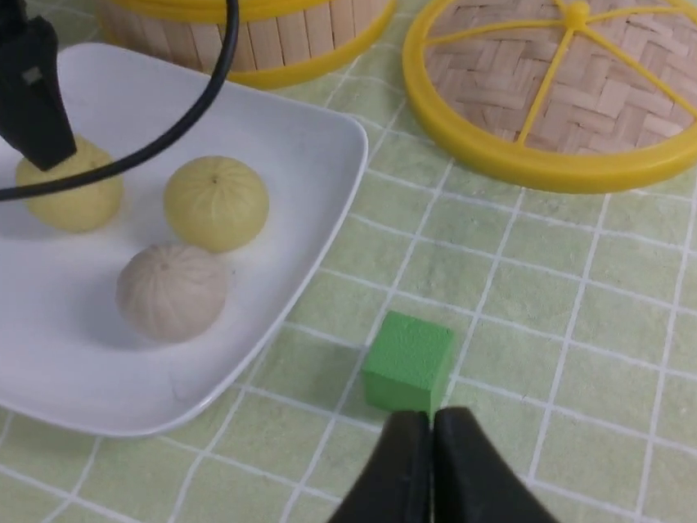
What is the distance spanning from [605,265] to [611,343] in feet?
0.17

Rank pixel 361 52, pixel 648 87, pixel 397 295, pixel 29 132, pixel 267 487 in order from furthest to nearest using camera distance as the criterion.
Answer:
pixel 361 52, pixel 648 87, pixel 397 295, pixel 29 132, pixel 267 487

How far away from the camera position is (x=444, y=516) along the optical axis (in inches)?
3.70

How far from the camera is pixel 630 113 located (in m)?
0.45

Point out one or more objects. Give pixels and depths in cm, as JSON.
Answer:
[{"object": "green cube", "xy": [409, 362], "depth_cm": 33.6}]

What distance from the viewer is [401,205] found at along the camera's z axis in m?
0.44

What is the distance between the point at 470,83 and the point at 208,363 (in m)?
0.24

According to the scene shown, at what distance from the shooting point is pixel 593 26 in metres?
0.48

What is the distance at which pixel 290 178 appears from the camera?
45.5cm

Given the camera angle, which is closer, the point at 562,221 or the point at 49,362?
the point at 49,362

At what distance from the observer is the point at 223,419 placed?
364 mm

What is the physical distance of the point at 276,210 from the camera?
44.0 centimetres

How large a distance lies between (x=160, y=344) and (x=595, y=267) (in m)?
0.24

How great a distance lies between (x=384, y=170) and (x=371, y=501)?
1.266ft

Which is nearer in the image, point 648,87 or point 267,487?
point 267,487

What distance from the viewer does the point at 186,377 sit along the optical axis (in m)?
0.37

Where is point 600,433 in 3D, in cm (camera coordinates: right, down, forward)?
(12.0, 8.2, 34.5)

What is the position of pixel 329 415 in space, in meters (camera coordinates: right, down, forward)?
(-0.009, 0.075, 0.361)
